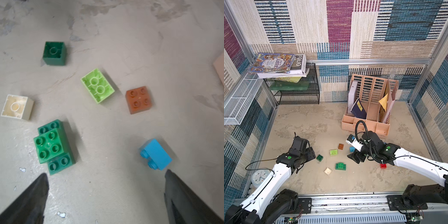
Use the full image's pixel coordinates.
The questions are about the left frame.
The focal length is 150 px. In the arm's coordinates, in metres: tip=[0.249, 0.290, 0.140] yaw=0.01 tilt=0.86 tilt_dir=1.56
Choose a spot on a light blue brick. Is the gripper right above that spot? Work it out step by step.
Light blue brick: at (156, 154)
Going straight down, the gripper lands at: (105, 176)
Error right in the image ≈ 0.063 m
Error up in the image ≈ 0.024 m
Image right, in the arm's axes = (cos(yaw), sin(yaw)) = (cos(0.01), sin(0.01)) = (1.000, 0.010)
Image up, in the arm's axes = (-sin(yaw), cos(yaw)) = (-0.010, 1.000)
Move = error right * image right + error up * image up = 0.063 * (1.000, 0.010) + 0.024 * (-0.010, 1.000) = (0.063, 0.025) m
New position = tip + move = (0.249, 0.290) + (0.063, 0.025) = (0.312, 0.315) m
Length of the move = sqrt(0.063^2 + 0.025^2) = 0.068 m
Lined up (within 0.02 m)? 0.068 >= 0.02, so no
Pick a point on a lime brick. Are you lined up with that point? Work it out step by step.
Lime brick: at (98, 85)
Going straight down, the gripper lands at: (105, 176)
Error right in the image ≈ -0.014 m
Error up in the image ≈ 0.119 m
Image right, in the arm's axes = (cos(yaw), sin(yaw)) = (cos(0.01), sin(0.01)) = (1.000, 0.010)
Image up, in the arm's axes = (-sin(yaw), cos(yaw)) = (-0.010, 1.000)
Move = error right * image right + error up * image up = -0.014 * (1.000, 0.010) + 0.119 * (-0.010, 1.000) = (-0.015, 0.119) m
New position = tip + move = (0.249, 0.290) + (-0.015, 0.119) = (0.234, 0.409) m
Length of the move = sqrt((-0.015)^2 + 0.119^2) = 0.120 m
Lined up (within 0.02 m)? 0.120 >= 0.02, so no
